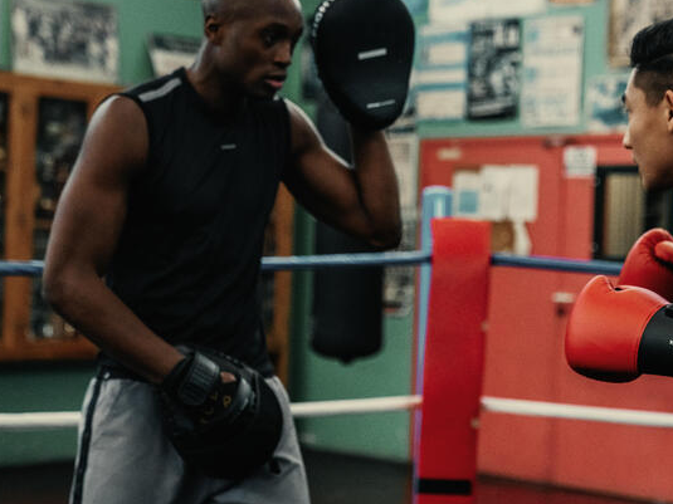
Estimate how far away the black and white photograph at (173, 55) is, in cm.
613.3
